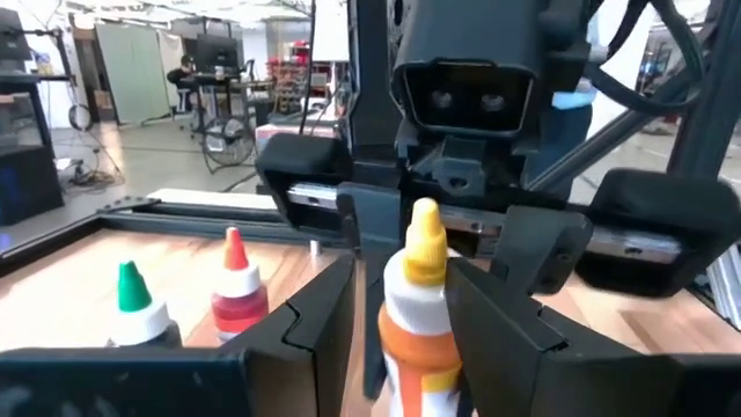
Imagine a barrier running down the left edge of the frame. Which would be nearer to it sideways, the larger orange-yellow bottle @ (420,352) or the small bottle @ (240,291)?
The small bottle

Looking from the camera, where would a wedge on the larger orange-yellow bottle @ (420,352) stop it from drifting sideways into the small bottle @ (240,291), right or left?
Left

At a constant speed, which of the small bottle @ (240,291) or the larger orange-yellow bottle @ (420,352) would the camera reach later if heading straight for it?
The small bottle

